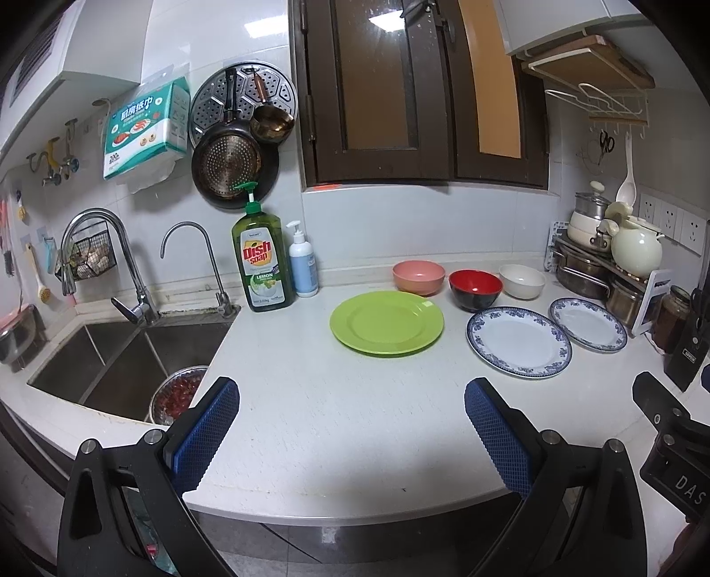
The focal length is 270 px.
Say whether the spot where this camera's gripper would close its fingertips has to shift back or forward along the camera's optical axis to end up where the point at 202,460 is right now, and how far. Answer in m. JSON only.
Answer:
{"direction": "back", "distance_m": 0.059}

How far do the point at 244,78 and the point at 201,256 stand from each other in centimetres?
48.6

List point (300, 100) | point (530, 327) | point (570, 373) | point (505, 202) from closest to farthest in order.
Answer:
point (570, 373) → point (530, 327) → point (300, 100) → point (505, 202)

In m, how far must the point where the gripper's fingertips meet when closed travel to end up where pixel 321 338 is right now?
0.377

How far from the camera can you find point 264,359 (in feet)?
1.502

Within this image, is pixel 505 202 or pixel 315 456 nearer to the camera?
pixel 315 456

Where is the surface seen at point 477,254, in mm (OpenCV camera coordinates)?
(349, -128, 694)

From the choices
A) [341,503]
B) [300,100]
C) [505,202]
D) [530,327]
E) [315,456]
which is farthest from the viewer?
[505,202]

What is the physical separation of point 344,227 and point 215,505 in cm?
61.7

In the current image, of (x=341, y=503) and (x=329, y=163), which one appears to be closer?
(x=341, y=503)

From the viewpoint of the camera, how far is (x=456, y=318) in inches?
20.75

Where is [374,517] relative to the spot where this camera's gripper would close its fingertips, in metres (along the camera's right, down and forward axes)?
(0.024, 0.190, 0.086)

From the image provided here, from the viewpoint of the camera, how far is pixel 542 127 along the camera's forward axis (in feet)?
1.850

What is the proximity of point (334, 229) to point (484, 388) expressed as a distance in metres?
0.602

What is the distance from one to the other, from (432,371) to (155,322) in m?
0.730

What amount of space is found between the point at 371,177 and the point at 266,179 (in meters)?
0.250

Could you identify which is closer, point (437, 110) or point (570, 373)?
point (570, 373)

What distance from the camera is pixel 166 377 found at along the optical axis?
0.653 meters

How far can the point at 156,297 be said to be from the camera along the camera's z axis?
69.5 centimetres

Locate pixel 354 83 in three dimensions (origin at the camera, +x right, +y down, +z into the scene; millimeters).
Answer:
(6, -557, 535)

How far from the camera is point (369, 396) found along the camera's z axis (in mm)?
368

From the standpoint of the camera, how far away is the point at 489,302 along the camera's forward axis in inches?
19.74

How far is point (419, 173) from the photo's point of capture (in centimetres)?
57.6

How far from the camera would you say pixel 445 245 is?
682mm

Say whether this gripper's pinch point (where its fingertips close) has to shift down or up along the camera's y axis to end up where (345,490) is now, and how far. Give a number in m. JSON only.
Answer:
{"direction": "down", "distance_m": 0.172}

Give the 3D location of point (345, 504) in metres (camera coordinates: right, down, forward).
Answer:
(-0.006, 0.215, 0.229)

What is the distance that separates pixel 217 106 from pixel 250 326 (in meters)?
0.540
